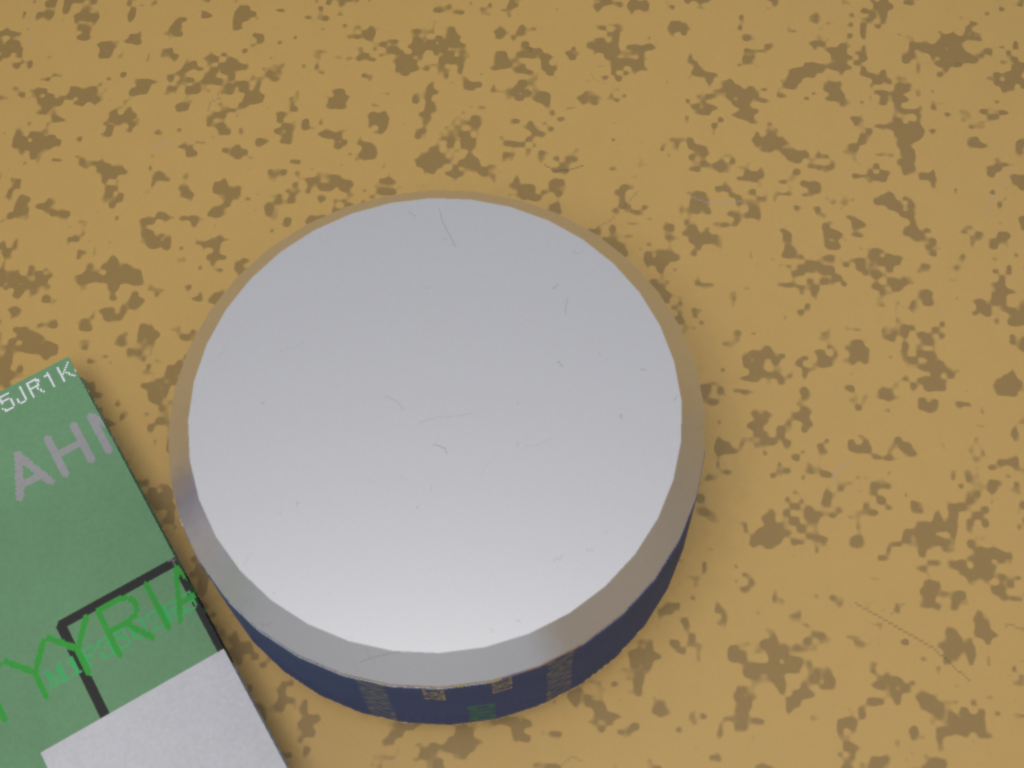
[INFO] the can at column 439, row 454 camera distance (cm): 23.9
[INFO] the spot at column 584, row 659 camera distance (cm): 24.0
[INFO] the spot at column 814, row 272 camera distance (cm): 29.0
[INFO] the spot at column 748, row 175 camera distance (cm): 29.9
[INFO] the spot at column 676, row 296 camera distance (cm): 28.9
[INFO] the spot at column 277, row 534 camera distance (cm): 23.4
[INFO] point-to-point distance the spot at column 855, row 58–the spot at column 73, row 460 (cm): 17.0
